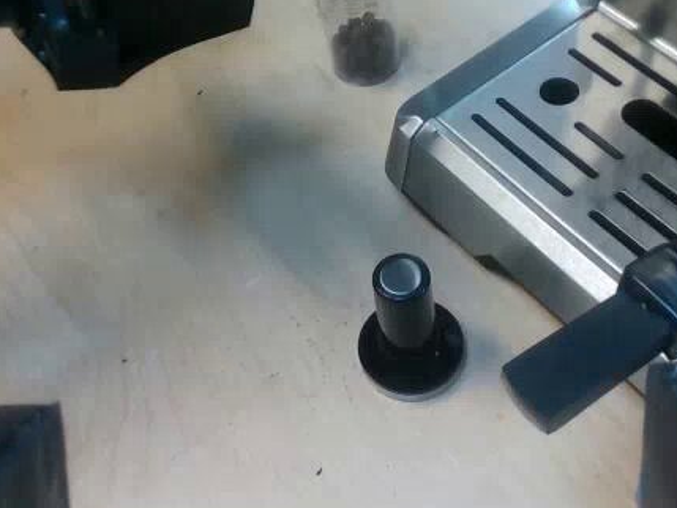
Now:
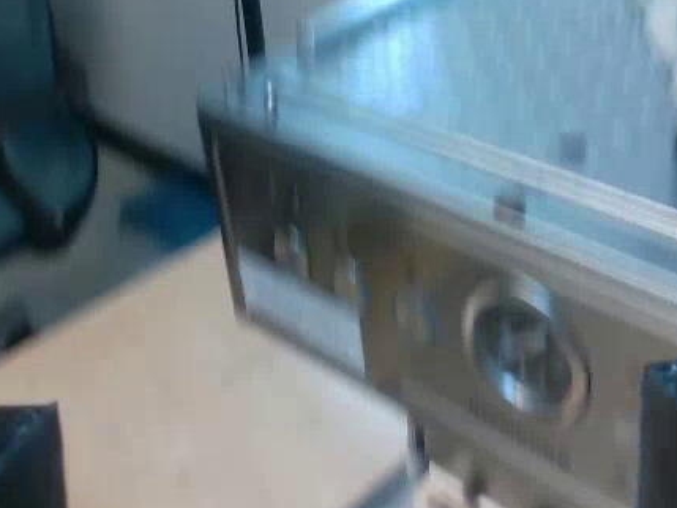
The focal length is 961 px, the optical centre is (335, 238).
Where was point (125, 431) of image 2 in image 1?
out of view
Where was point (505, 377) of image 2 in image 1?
out of view
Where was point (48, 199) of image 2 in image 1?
out of view
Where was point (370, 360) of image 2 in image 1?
out of view
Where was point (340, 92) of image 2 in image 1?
out of view
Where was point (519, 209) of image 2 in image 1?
out of view
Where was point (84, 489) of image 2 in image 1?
hidden
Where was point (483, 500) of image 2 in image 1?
[658, 37]
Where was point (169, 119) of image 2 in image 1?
out of view
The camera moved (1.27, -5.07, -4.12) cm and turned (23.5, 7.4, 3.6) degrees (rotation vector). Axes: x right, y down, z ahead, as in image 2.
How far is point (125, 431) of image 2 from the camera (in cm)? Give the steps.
In image 1: out of view, so can't triangulate
Estimated depth ≈ 70.2 cm
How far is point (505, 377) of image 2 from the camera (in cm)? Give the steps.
In image 1: out of view, so can't triangulate
Estimated depth ≈ 30.2 cm
